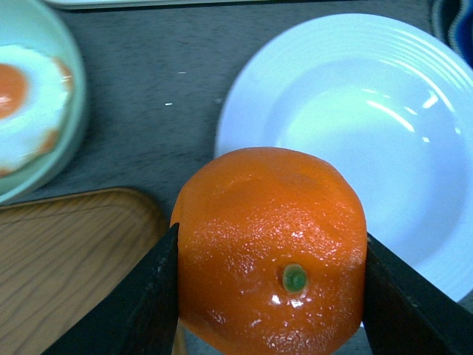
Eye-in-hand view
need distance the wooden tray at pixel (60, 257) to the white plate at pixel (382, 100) 263 millimeters
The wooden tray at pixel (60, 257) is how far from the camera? 191 millimeters
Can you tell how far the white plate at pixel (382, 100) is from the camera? 236 millimeters
